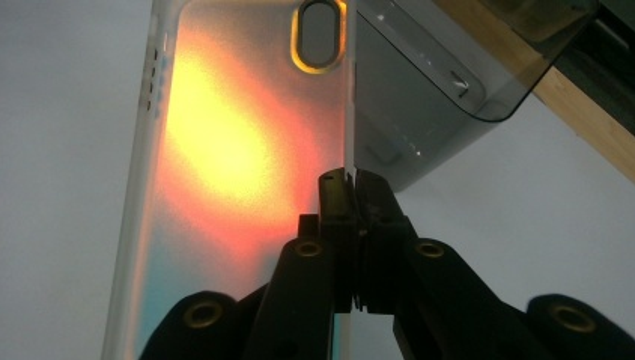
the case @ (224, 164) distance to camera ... 9.6 cm
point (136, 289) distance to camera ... 8.8 cm
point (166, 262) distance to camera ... 9.0 cm
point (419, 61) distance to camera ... 29.3 cm
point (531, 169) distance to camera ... 27.8 cm
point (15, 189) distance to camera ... 17.6 cm
